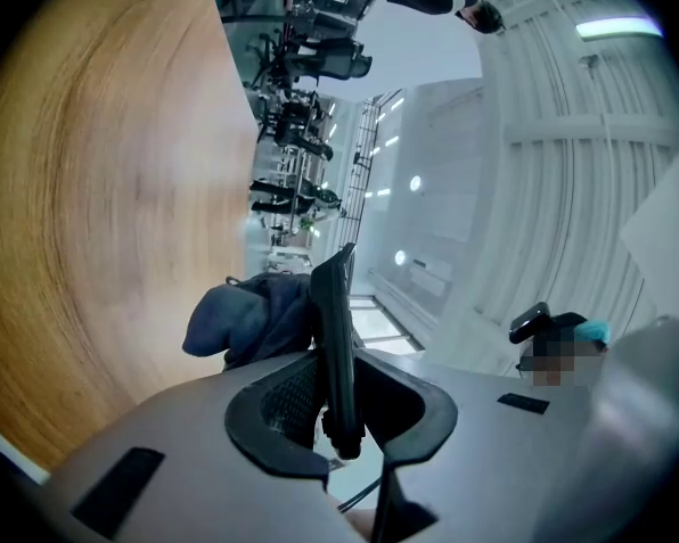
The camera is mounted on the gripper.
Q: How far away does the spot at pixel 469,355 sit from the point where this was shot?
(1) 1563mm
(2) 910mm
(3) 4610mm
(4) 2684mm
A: (1) 1563mm
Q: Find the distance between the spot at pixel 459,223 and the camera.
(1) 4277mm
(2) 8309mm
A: (1) 4277mm
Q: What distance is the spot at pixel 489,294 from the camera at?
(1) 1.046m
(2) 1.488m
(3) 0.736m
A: (2) 1.488m
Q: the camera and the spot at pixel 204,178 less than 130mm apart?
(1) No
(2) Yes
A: (1) No
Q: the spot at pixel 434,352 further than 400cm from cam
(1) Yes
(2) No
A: (2) No
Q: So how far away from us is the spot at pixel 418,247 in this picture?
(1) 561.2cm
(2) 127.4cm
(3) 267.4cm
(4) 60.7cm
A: (1) 561.2cm
